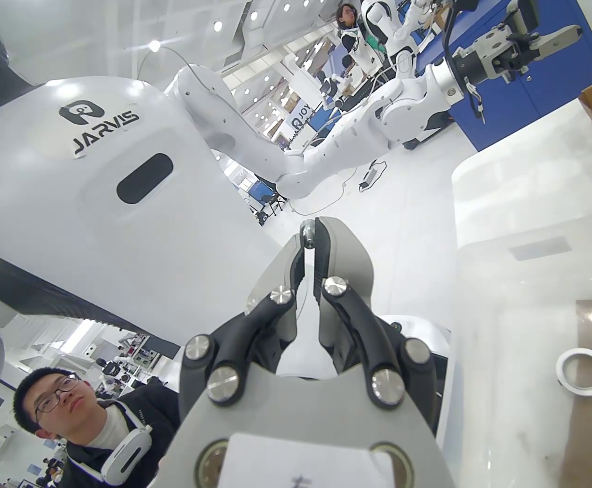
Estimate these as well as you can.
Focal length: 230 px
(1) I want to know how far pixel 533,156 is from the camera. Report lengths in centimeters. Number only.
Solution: 38.9
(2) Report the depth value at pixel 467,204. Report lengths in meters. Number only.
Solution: 0.458
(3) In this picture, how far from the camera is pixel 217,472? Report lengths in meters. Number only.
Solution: 0.049
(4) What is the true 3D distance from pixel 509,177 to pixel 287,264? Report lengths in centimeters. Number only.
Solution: 54.3
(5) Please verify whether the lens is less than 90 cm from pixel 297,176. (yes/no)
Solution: Yes.
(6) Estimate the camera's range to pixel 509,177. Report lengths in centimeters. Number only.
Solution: 40.9
